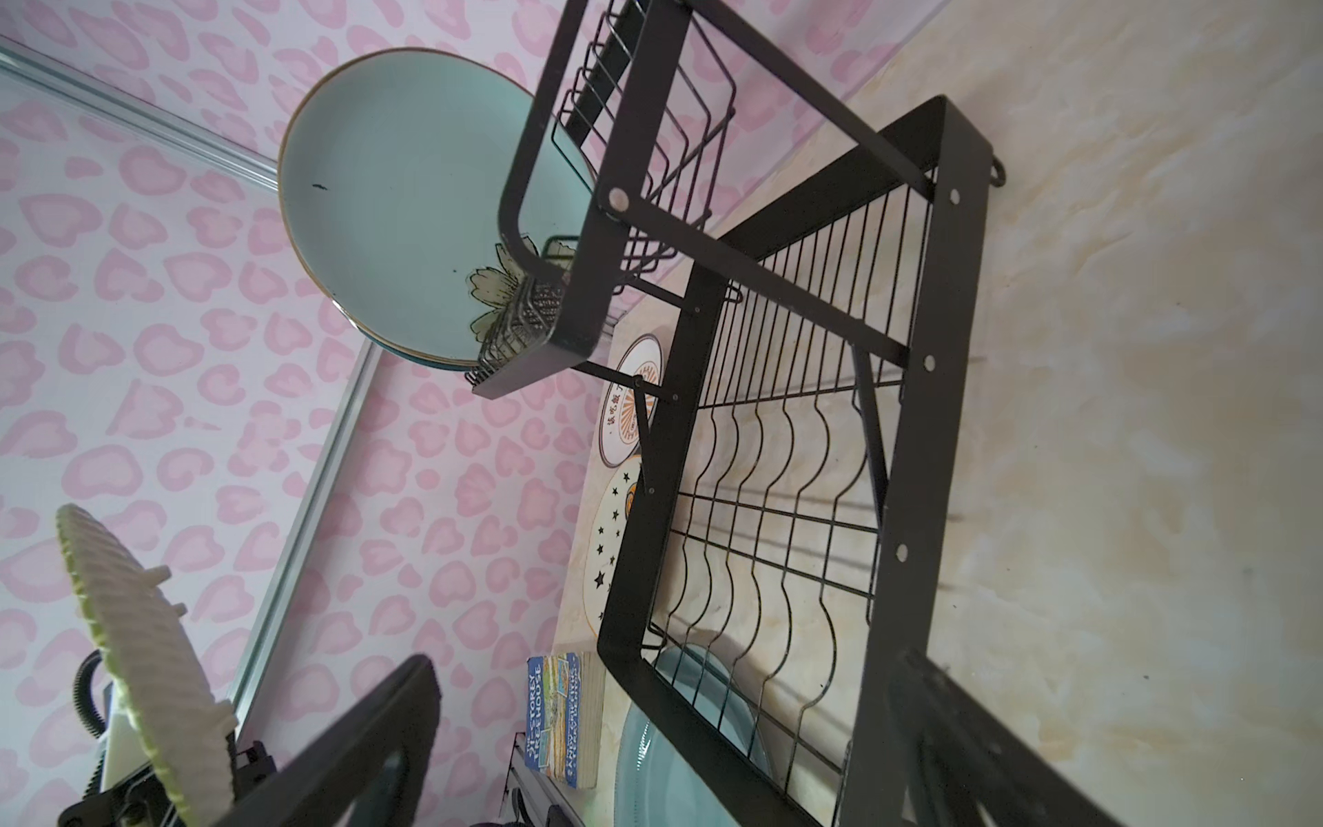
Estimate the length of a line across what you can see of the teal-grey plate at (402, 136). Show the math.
Actual span ≈ 17.8 cm
Edge pixels: (395, 351), (408, 48)
Span in pixels = √((408 − 395)² + (351 − 48)²) = 303 px
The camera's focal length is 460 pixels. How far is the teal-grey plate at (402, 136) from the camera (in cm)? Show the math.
Depth = focal length × actual span / span in pixels = 460 × 17.8 / 303 = 27.0 cm
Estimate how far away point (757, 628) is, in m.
0.375
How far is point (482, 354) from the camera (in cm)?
30.3
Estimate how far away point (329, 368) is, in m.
0.754
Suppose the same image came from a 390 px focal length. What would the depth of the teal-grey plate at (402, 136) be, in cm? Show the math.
Depth = focal length × actual span / span in pixels = 390 × 17.8 / 303 = 22.9 cm
